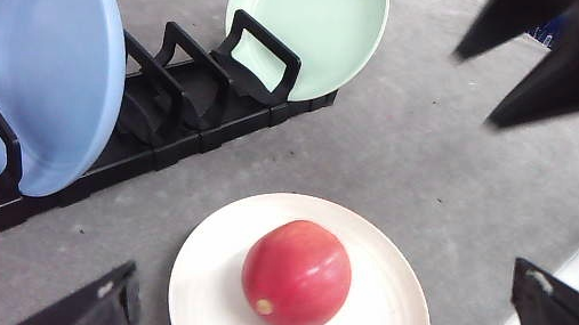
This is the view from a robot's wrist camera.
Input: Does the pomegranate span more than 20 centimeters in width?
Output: No
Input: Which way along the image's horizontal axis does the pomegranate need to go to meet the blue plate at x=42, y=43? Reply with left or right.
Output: left
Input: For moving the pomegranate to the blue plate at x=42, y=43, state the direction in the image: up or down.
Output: up
